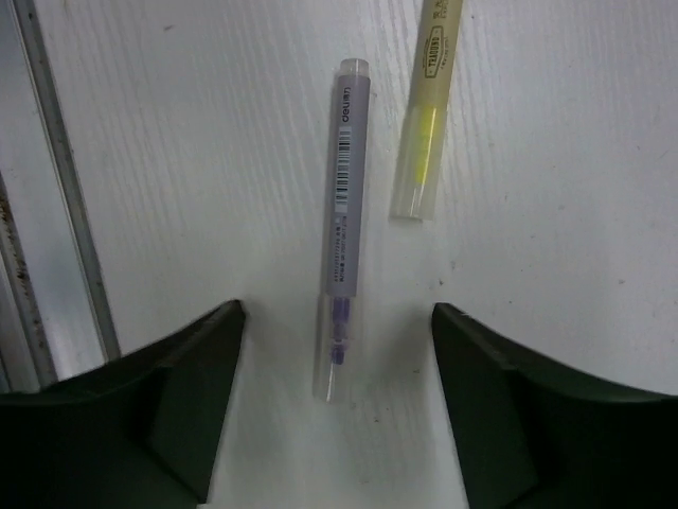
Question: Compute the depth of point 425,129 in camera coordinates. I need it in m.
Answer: 0.152 metres

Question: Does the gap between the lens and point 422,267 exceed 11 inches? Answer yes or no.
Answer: no

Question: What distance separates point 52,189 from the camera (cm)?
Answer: 14.6 centimetres

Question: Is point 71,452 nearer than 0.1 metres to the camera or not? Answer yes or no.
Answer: yes

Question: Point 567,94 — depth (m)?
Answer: 0.154 metres

